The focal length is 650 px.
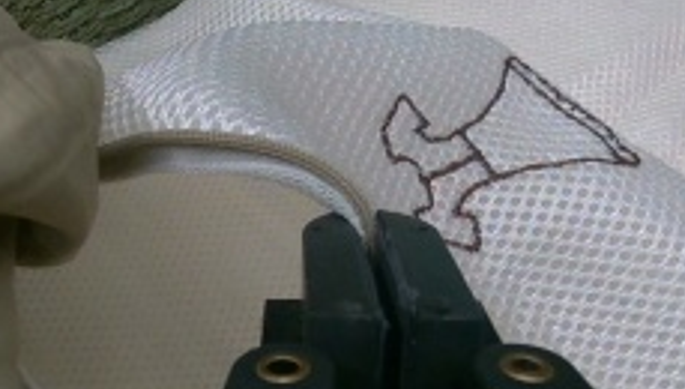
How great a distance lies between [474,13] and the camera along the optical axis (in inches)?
12.15

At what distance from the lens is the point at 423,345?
76 mm

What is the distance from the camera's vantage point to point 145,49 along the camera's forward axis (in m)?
0.285

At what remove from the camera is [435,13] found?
30.9 cm

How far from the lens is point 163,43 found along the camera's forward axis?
0.288 meters

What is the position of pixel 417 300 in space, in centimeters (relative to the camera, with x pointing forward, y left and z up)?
(8.0, -0.9, -1.3)

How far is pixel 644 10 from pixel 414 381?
0.283 metres

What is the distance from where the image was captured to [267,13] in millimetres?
300

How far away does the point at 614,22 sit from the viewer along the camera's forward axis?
303 millimetres

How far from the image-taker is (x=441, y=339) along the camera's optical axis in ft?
0.250

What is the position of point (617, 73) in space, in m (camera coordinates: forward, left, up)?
(0.287, -0.117, 0.052)

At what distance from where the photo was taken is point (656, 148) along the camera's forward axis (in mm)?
265

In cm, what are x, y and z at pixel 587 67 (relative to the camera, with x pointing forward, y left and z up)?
(28.8, -10.5, 5.5)
